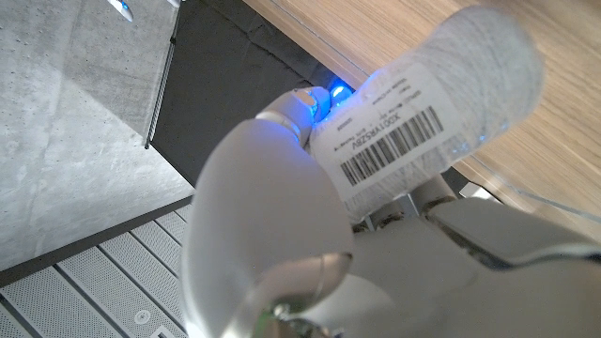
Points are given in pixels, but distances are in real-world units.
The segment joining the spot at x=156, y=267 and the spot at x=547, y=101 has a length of 184.9 cm.
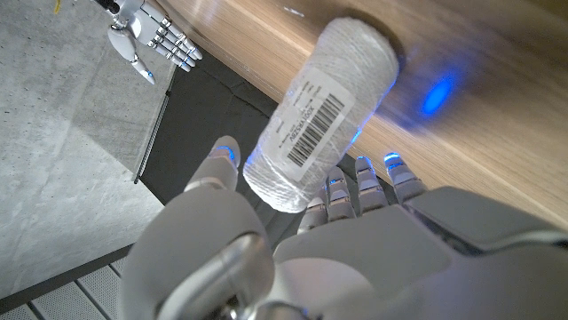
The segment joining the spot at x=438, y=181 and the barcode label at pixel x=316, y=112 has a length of 26.0 cm.
